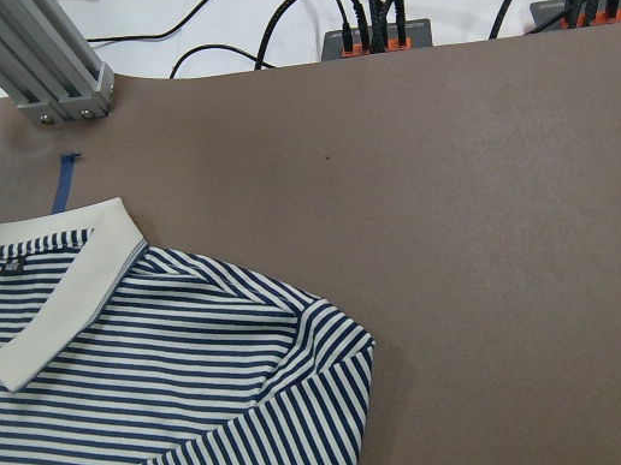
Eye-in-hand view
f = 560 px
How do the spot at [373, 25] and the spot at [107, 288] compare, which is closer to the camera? The spot at [107, 288].
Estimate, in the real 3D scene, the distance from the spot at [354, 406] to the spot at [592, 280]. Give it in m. About 0.139 meters.
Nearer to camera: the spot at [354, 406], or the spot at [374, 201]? The spot at [354, 406].
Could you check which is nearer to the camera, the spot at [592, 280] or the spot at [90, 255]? The spot at [592, 280].
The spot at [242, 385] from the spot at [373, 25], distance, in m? About 0.271 meters.
